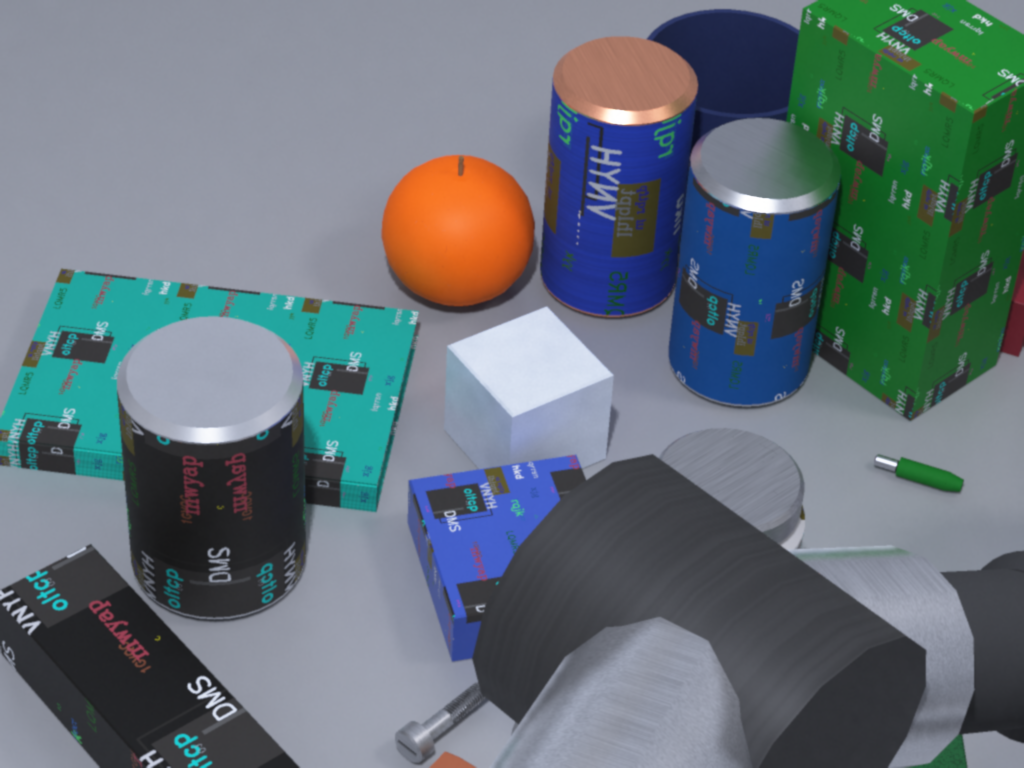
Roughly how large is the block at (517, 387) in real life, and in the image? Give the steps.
Real size ≈ 7.5 cm
Edge pixels: (446, 388), (612, 387)
Apparent size = √((612 - 446)² + (388 - 387)²) = 166 px
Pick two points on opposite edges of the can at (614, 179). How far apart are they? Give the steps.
Real size ≈ 13.3 cm
Edge pixels: (599, 316), (630, 37)
Apparent size = √((630 - 599)² + (316 - 37)²) = 281 px
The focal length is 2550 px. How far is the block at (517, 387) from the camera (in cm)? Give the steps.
Distance = focal length · real size / apparent size = 2550 · 7.5 / 166 = 115.2 cm
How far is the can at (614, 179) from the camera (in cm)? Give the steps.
Distance = focal length · real size / apparent size = 2550 · 13.3 / 281 = 120.7 cm
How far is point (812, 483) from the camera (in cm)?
114.0
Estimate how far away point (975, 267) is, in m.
1.132
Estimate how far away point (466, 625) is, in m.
1.040
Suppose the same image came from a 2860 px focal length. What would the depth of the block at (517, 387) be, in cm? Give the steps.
Distance = focal length · real size / apparent size = 2860 · 7.5 / 166 = 129.2 cm
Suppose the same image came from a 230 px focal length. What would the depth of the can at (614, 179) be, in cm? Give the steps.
Distance = focal length · real size / apparent size = 230 · 13.3 / 281 = 10.9 cm
